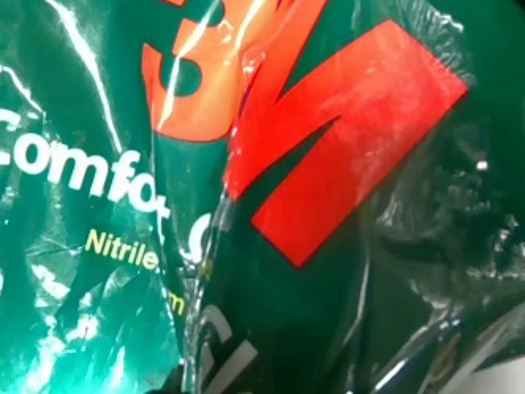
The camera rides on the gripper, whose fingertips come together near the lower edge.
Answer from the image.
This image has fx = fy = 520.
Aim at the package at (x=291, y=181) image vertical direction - Up.
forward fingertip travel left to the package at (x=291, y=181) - 4.3 centimetres.
